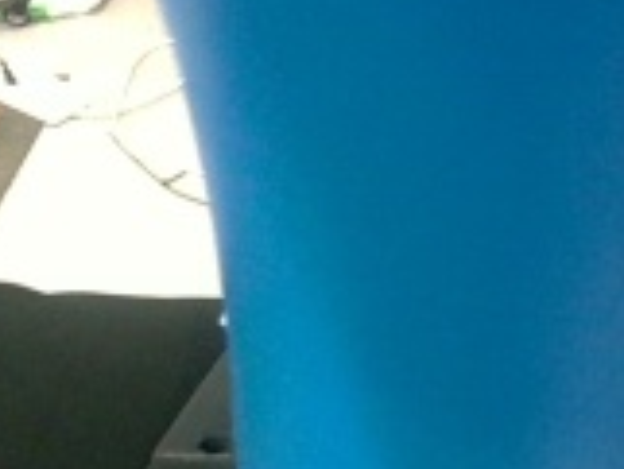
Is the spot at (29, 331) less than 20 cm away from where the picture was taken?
No

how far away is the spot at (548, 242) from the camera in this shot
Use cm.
Its depth is about 4.1 cm.

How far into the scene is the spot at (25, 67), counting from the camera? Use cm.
I'd say 231.4 cm.

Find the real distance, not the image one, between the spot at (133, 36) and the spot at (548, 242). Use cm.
I'd say 245.0 cm.

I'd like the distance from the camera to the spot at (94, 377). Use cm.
Around 40.2 cm.

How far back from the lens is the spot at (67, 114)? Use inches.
I'd say 82.6 in.

